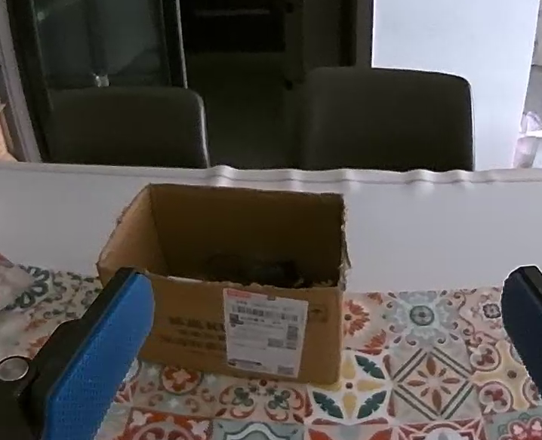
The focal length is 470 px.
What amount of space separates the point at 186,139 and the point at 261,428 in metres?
0.593

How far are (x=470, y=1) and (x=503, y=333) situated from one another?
1.265 metres

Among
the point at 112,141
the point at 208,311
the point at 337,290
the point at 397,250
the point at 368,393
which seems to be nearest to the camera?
the point at 337,290

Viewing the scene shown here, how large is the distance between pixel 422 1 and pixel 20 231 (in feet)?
4.436

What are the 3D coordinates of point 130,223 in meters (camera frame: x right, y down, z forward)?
(-0.155, 0.007, 0.500)

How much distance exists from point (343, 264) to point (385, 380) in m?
0.164

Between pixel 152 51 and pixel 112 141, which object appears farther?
pixel 152 51

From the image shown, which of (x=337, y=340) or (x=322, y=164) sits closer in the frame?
(x=337, y=340)

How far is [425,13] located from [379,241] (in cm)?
107.5

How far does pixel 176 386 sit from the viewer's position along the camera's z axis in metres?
0.492

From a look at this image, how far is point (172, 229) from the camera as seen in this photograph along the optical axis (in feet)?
1.863

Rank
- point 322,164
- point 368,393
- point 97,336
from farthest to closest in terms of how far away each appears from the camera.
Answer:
point 322,164 > point 368,393 > point 97,336

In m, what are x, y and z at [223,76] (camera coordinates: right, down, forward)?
(-0.352, -1.018, 3.229)

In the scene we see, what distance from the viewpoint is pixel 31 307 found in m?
0.587

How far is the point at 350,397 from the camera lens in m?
0.467

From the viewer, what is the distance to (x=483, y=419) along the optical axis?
42.0cm

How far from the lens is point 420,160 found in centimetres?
94.6

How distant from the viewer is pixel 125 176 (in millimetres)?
848

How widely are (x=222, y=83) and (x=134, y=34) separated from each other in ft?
4.828

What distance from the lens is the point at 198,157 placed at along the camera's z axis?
88.9 centimetres

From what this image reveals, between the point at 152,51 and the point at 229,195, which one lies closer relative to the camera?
the point at 229,195

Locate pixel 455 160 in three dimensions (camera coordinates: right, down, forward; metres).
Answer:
(0.391, -0.120, 0.929)

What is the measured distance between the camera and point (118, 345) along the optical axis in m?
0.105
